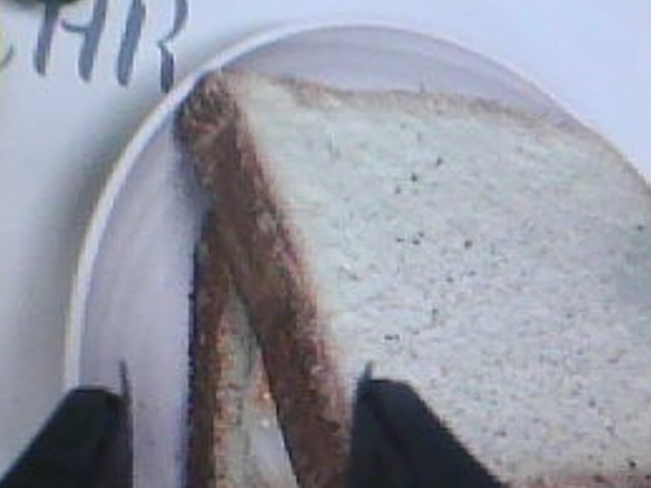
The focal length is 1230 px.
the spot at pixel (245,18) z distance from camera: 12.4 in.
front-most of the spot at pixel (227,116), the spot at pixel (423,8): The spot at pixel (227,116).
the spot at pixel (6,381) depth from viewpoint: 9.9 in.
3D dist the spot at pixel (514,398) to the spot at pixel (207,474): 2.5 in.
